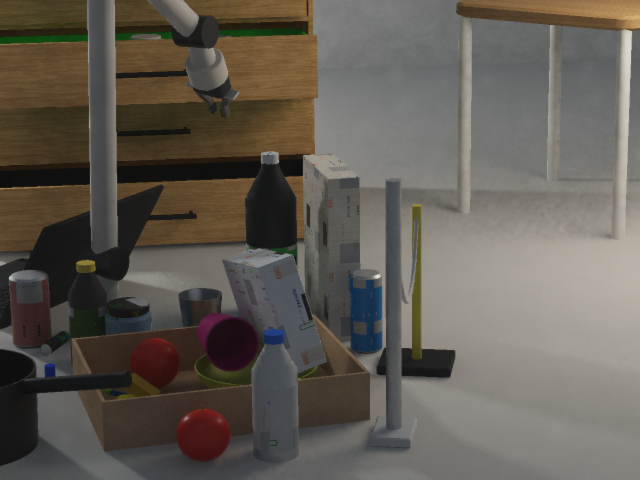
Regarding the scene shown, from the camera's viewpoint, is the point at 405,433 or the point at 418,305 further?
the point at 418,305

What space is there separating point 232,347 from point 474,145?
185.1 centimetres

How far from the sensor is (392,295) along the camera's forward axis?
2.433 meters

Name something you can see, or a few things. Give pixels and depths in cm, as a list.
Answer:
- box [330,239]: 287.0 cm
- bottle [275,401]: 238.9 cm

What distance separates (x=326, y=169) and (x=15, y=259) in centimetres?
83.6

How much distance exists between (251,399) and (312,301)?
0.549 metres

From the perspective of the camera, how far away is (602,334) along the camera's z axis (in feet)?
9.649

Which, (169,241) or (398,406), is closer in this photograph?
(398,406)

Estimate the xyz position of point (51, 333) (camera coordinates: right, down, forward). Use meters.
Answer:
(-0.458, 0.160, 2.932)

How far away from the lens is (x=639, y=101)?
499.6 centimetres

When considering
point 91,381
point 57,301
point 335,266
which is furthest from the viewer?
point 57,301

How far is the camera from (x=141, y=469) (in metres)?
2.395

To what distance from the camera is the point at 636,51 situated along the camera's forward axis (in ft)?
18.789

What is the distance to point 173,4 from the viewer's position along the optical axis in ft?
9.759

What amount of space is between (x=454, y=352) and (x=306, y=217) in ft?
1.294

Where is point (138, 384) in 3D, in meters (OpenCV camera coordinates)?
(-0.273, 0.218, 2.587)

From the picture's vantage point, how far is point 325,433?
2.517 metres

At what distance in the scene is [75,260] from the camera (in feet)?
10.120
